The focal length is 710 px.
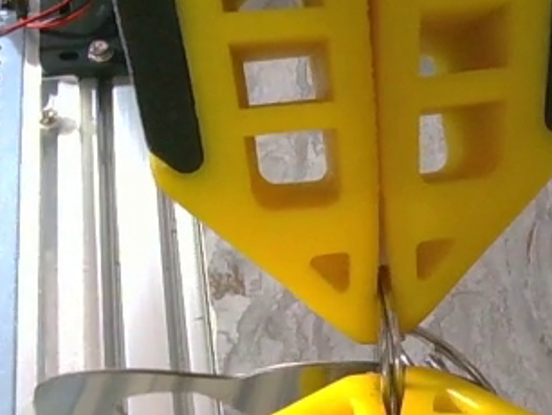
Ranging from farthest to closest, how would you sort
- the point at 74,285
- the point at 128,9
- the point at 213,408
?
the point at 74,285 > the point at 213,408 > the point at 128,9

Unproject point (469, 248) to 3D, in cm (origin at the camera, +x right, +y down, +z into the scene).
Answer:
(2.4, 0.5, 8.7)

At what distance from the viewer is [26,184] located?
401 mm

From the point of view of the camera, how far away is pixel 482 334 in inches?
14.37

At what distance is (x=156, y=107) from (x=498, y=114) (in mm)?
39

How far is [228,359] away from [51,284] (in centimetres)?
9.7

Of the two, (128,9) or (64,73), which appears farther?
(64,73)

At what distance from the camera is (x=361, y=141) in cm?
8.0

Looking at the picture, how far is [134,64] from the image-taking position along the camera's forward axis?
0.07 m

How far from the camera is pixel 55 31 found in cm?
43.7

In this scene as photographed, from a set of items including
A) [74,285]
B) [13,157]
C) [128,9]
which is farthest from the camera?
[13,157]

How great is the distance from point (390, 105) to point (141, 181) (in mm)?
335

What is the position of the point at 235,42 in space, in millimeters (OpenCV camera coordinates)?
(-4, -17, 74)

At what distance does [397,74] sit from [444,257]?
2.5cm

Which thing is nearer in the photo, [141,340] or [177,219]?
[141,340]

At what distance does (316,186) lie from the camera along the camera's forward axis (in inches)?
3.38

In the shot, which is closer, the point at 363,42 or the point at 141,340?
the point at 363,42

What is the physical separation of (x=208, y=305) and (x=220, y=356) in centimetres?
2.7

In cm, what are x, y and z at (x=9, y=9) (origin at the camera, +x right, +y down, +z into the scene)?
(-16.0, -12.1, 44.6)

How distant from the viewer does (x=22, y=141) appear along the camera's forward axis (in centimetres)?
41.2

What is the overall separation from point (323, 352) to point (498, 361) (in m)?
0.09

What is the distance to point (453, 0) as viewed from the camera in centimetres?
7.3

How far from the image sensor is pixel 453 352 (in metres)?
0.34
